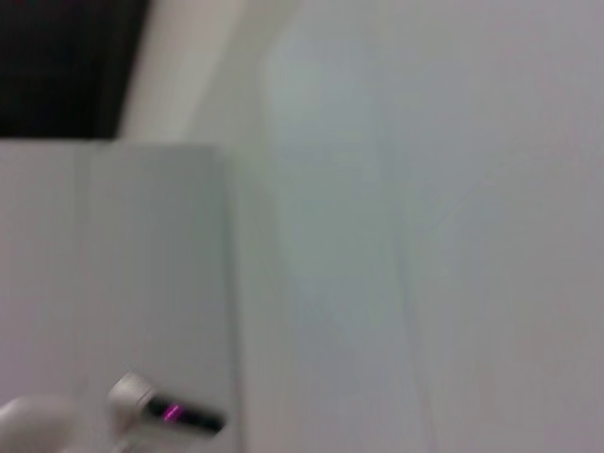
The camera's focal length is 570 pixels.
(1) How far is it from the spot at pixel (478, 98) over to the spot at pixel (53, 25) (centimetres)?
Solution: Roughly 292.2 centimetres
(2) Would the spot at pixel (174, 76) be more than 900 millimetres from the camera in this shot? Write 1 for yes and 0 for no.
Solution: 1
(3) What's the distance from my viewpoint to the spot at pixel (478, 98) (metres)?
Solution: Roughly 0.610 metres
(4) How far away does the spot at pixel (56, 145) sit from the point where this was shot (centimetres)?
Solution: Roughly 132.3 centimetres
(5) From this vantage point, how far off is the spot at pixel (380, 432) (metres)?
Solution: Roughly 0.790 metres
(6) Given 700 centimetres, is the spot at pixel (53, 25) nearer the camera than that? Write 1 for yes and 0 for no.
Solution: 1
